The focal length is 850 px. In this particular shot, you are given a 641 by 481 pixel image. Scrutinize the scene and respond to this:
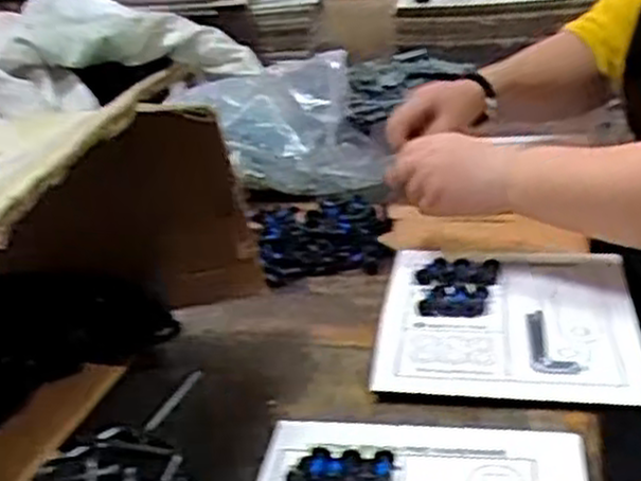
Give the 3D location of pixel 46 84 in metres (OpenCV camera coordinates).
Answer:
(-0.298, -0.170, 0.926)

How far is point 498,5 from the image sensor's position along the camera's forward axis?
1.650m

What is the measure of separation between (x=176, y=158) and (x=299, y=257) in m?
0.193

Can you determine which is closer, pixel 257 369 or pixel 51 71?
pixel 257 369

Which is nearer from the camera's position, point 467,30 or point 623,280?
point 623,280

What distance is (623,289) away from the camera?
0.682 m

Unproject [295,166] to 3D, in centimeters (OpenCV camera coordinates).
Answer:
(-2.7, -7.9, 91.9)

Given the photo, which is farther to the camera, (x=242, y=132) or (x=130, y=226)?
(x=242, y=132)

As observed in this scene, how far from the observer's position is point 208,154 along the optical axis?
0.617 m

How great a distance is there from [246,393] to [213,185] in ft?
0.522

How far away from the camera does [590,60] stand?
0.998 meters

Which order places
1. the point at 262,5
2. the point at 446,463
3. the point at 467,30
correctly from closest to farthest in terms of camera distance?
the point at 446,463, the point at 262,5, the point at 467,30

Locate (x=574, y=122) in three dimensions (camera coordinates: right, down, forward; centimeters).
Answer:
(30.1, -14.0, 100.8)

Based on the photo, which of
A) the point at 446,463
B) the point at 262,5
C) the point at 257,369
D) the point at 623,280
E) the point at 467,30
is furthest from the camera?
the point at 467,30

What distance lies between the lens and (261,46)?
1.449 m

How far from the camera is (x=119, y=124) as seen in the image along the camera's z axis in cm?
48.3

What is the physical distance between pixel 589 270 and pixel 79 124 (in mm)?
439

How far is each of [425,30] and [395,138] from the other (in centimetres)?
79.9

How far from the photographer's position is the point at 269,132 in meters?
0.927

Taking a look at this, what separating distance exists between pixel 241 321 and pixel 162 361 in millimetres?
81

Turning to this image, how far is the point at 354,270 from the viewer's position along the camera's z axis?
0.765m

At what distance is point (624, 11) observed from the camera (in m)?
0.994

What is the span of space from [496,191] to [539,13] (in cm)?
112.5
